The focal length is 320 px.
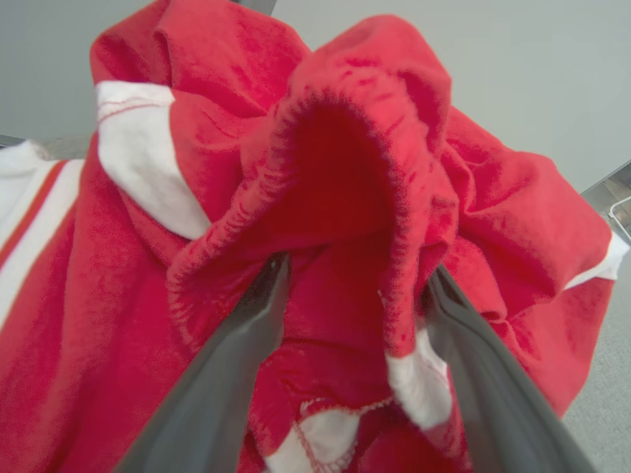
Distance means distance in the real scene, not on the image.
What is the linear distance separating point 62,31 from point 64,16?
0.69 inches

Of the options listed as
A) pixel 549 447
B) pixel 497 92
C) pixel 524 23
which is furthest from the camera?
pixel 497 92

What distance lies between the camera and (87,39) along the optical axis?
39.4 cm

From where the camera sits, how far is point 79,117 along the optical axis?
18.24 inches

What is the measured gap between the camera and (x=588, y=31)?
1.508ft

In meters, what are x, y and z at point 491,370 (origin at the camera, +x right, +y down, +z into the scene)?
(0.037, 0.028, 0.062)

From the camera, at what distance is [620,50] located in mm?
487

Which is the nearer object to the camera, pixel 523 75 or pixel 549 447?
pixel 549 447

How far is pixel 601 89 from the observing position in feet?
1.787

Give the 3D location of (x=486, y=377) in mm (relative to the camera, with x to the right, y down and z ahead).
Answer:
(36, 29, 62)

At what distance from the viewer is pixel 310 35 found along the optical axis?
1.413ft

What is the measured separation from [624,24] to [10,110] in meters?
0.887

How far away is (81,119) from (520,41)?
0.639 meters

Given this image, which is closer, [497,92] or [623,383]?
[623,383]

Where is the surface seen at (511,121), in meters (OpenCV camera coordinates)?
(0.368, -0.218, 0.584)

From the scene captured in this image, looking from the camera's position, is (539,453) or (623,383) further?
(623,383)

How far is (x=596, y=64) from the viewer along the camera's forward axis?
504 mm

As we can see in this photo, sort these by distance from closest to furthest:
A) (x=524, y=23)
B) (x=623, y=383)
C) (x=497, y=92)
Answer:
(x=623, y=383) → (x=524, y=23) → (x=497, y=92)

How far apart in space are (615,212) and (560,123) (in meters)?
2.418

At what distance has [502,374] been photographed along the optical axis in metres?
0.060

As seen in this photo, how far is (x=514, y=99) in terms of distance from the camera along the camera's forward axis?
0.545m

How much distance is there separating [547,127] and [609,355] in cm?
54.0

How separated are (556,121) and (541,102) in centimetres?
7.6
